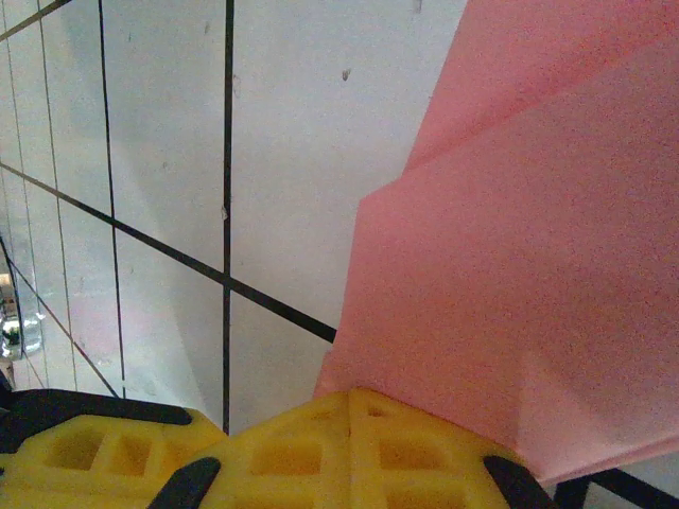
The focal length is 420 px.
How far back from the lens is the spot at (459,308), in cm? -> Looks like 6.9 centimetres.
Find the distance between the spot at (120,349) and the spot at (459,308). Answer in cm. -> It's about 19.9 centimetres.
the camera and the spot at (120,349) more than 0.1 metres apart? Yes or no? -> yes
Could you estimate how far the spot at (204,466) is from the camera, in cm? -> 6.2 centimetres from the camera.
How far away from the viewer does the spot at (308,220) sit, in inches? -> 3.9 inches or so.
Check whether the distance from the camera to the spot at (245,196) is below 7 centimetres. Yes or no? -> no
